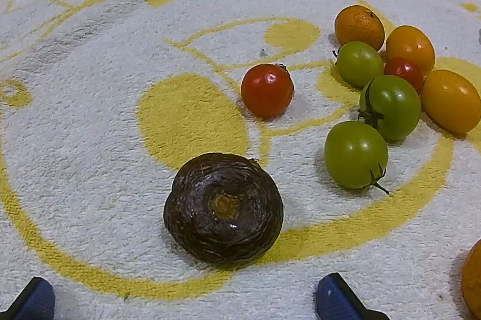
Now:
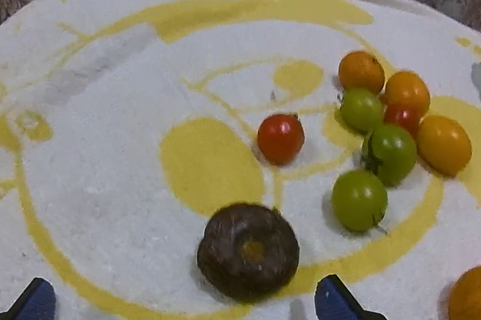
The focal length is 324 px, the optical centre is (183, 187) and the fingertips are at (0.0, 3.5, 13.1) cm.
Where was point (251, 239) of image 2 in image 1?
[223, 192]
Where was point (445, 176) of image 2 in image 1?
[454, 136]
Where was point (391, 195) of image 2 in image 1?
[393, 152]
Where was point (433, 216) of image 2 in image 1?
[442, 178]
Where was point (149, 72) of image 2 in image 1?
[133, 35]
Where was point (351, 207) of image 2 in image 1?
[345, 161]
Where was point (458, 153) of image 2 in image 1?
[467, 110]
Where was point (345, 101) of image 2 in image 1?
[341, 55]
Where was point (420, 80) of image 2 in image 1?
[423, 35]
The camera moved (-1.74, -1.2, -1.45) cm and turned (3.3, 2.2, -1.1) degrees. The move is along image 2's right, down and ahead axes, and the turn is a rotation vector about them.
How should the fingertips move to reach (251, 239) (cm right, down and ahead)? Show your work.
Same point in image 1: (223, 192)
Lens distortion: small
Corrected for the turn = (223, 192) rotated by (-3.3, -2.2, 1.1) degrees = (210, 211)
Parallax in x = 210 - 251 = -41 px
Pixels from centre = 210 - 183 = 27 px
Depth = (focal length × move right - pixels from centre × move ahead) / parallax = (324 × (-1.74) - 27 × (-1.45)) / (-41) = (-563.76 - (-39.15)) / (-41) = -524.61 / (-41) = 12.8 cm
Right of the camera = (x - centre x) × depth / focal length = (251 - 183) × 12.8 / 324 = 2.7 cm
Down from the camera = (y - centre y) × depth / focal length = (239 - 187) × 12.8 / 324 = 2.1 cm
From the fingertips = (right, down, depth) - fingertips = (2.7, 2.1, 12.8) - (0.0, 3.5, 13.1) = (2.7, -1.4, -0.3) cm
Between the fingers? maybe
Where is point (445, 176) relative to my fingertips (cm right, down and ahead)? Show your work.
Same point in image 1: (454, 136)
Lens distortion: too large to triangulate
Depth ≈ 16.8 cm
Right of the camera ≈ 17.9 cm
Down from the camera ≈ -0.7 cm
From the fingertips = (right, down, depth) - fingertips = (17.9, -0.7, 16.8) - (0.0, 3.5, 13.1) = (17.9, -4.2, 3.7) cm
Between the fingers? no
